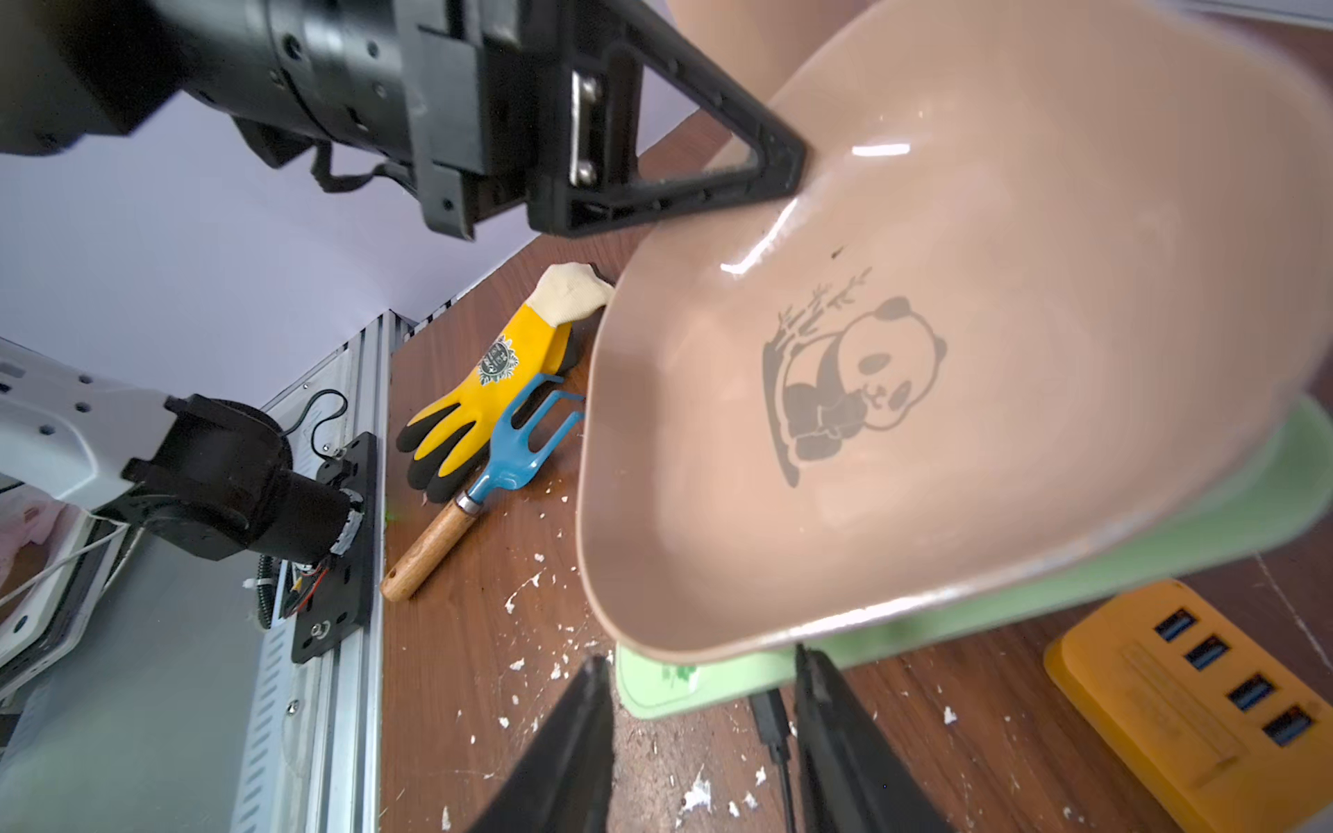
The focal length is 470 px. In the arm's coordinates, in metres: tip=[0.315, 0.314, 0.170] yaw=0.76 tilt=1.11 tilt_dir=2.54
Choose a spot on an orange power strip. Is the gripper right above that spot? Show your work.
Orange power strip: at (1215, 724)
Where the gripper would land: (753, 707)
Error right in the picture: about 0.124 m
Error up in the picture: about -0.002 m
Picture right, in the arm's axes = (cos(yaw), sin(yaw)) = (cos(0.76), sin(0.76)) = (0.725, 0.689)
Picture up, in the arm's axes = (-sin(yaw), cos(yaw)) = (-0.689, 0.725)
Move = error right * picture right + error up * picture up = 0.124 * (0.725, 0.689) + (-0.002) * (-0.689, 0.725) = (0.091, 0.084) m
Target = tip + move = (0.315, 0.314) + (0.091, 0.084) = (0.406, 0.398) m
Length of the move = sqrt(0.091^2 + 0.084^2) = 0.124 m
Lined up (within 0.02 m)? 0.124 >= 0.02, so no
